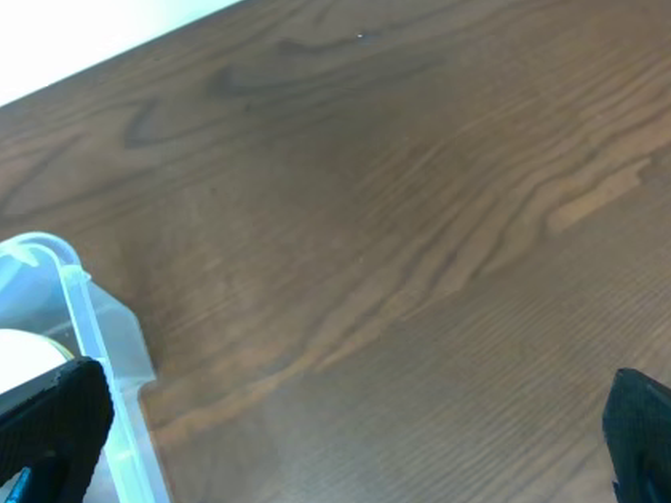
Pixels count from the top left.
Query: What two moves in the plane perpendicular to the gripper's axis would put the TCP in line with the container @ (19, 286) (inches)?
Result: Left: 8.3 inches; down: 4.1 inches
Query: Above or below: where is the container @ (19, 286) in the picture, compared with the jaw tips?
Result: Above
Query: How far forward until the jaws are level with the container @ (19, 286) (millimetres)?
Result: 205 millimetres
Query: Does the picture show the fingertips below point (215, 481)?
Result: No
